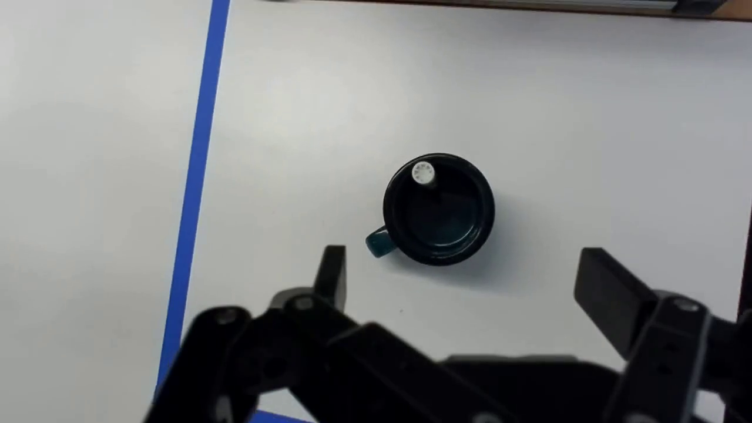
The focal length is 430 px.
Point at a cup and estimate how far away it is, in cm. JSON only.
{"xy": [439, 209], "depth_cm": 47.3}
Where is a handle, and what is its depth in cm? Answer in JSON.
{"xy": [379, 244], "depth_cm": 41.8}
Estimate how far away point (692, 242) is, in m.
0.44
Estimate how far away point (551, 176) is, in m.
0.46
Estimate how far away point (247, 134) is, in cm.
52.5
